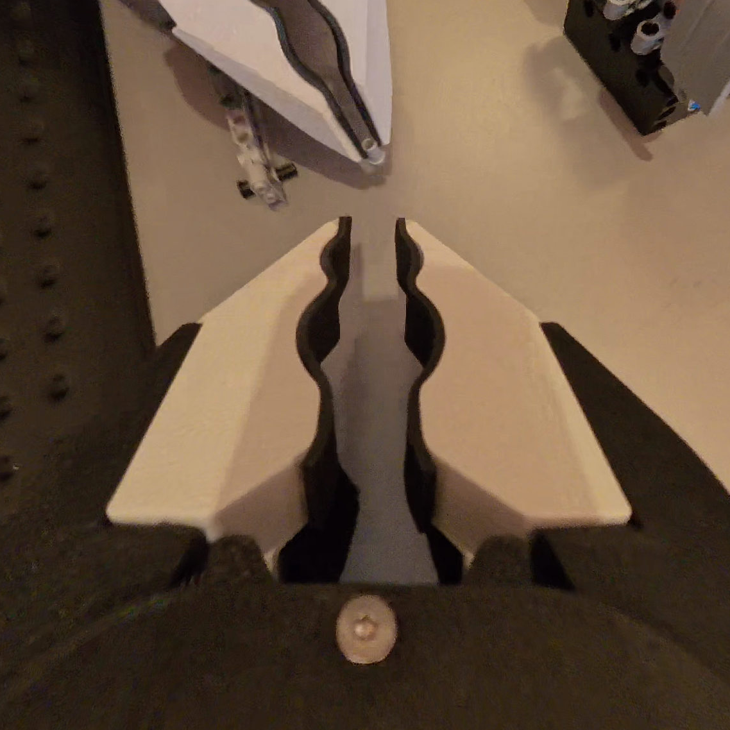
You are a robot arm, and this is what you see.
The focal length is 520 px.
camera-to-point (693,29) distance	12 cm
point (549,287) depth	17 cm
camera range to point (163,652)	5 cm
closest to lens, point (451,69) or point (537,613)	Point (537,613)
point (494,653) depth	5 cm
